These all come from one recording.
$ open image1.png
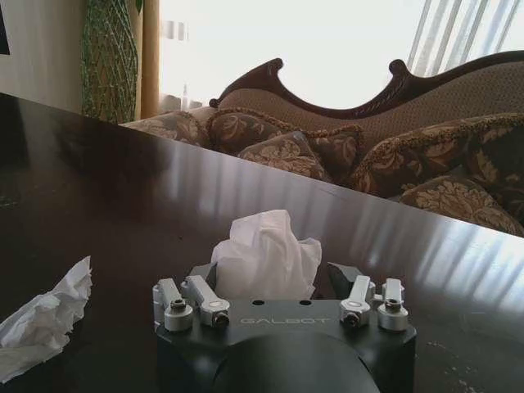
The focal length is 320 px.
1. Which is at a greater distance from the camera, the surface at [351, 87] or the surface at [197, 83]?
the surface at [197, 83]
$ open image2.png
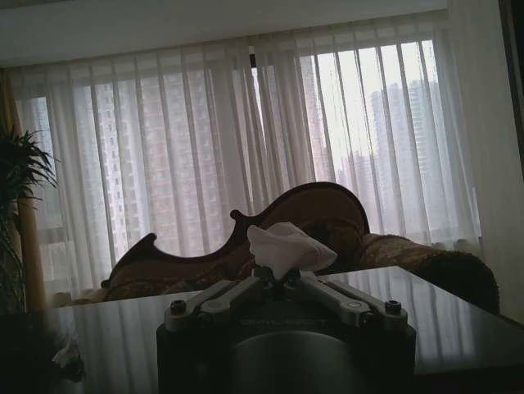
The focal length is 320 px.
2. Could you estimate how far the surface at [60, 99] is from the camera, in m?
approximately 2.64 meters
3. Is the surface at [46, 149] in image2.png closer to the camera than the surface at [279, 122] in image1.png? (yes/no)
no
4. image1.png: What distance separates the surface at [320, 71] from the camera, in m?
approximately 2.06 meters
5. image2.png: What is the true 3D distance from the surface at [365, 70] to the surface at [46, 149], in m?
approximately 2.72 meters
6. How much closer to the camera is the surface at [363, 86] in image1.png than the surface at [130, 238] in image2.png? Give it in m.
0.60 meters
